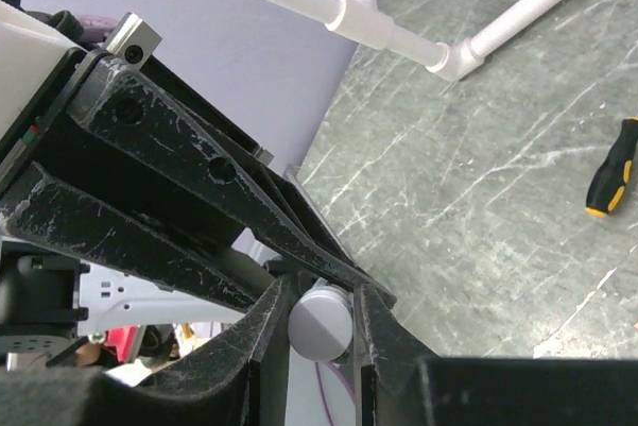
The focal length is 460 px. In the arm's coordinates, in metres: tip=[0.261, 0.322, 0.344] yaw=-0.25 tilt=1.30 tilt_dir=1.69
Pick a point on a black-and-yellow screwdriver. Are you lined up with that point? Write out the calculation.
Black-and-yellow screwdriver: at (613, 173)
Spot straight below the gripper: (334, 291)
Offset right in the image ~ -0.028 m (as if seen from straight overhead; perspective puts the point's pixel right of the landing spot)
Offset up in the image ~ 0.121 m
Image right, in the arm's axes = (cos(yaw), sin(yaw)) = (cos(-0.25), sin(-0.25)) = (0.969, -0.247)
Image up, in the arm's axes = (-sin(yaw), cos(yaw)) = (0.247, 0.969)
Move = offset right * image right + offset up * image up = -0.028 * (0.969, -0.247) + 0.121 * (0.247, 0.969) = (0.003, 0.124) m
New position = tip + move = (0.261, 0.322) + (0.003, 0.124) = (0.264, 0.446) m
Length of the move = sqrt(0.003**2 + 0.124**2) = 0.124 m
Lined up (within 0.02 m)? 0.124 >= 0.02, so no
